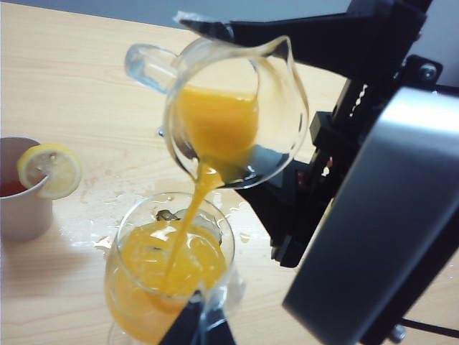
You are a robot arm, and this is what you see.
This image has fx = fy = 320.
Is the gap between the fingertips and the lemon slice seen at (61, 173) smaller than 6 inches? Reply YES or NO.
NO
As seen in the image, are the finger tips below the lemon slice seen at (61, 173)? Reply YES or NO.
YES
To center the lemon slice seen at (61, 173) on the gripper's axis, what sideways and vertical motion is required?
left: 6.1 inches, down: 2.7 inches
